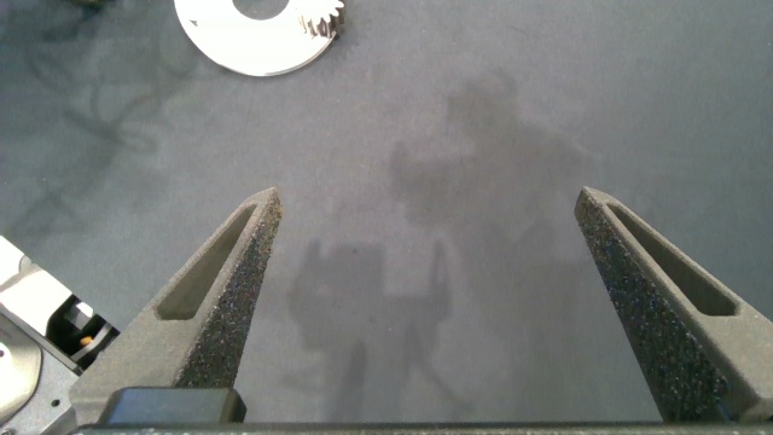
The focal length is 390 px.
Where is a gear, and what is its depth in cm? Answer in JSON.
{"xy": [318, 28], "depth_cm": 31.3}
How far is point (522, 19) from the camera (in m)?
0.346
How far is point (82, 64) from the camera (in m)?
0.316
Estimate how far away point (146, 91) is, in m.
0.319
